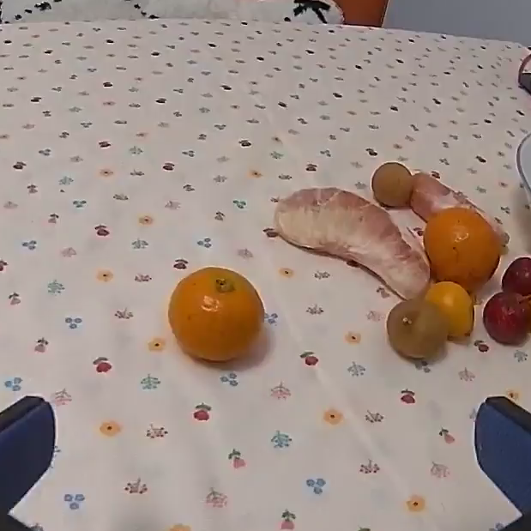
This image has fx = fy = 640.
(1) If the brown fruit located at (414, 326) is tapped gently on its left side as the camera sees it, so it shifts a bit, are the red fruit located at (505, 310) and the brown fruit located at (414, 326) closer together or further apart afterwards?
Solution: Closer together
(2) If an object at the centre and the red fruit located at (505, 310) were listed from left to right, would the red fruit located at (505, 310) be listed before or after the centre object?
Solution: After
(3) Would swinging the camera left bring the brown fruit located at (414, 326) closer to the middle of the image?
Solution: No
